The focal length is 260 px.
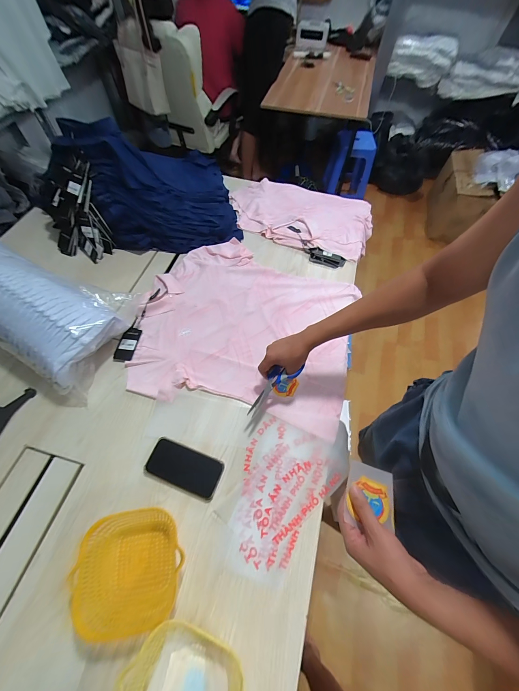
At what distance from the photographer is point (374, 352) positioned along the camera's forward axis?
152.6cm

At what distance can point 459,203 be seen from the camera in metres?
1.663

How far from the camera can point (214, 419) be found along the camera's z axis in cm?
64.2

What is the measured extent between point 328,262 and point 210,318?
440 millimetres

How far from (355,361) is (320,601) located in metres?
1.090

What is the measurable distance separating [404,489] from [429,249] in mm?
1943

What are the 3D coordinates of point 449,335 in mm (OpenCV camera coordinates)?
(1045, -55, 1456)

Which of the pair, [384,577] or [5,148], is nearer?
[384,577]

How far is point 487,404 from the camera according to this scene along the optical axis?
0.279 metres

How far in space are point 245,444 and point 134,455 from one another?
0.819 feet

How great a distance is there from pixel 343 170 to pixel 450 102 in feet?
3.095

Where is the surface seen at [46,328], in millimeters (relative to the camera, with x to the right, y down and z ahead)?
(-465, -38, 577)

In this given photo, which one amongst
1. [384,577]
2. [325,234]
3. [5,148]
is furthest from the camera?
[5,148]

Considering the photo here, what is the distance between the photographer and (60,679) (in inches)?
17.11

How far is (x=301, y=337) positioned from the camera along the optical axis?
1.849ft

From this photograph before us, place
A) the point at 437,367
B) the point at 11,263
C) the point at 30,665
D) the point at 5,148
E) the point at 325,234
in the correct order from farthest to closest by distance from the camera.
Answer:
the point at 5,148 → the point at 437,367 → the point at 325,234 → the point at 11,263 → the point at 30,665

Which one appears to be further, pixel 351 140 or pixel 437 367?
pixel 351 140

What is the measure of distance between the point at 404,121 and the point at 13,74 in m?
2.533

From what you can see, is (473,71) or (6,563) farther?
(473,71)

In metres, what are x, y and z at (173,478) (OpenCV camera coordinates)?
(-0.187, 0.289, 0.572)

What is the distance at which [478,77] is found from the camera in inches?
69.12

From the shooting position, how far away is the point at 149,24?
4.950 ft

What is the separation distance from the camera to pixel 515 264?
24.6 centimetres
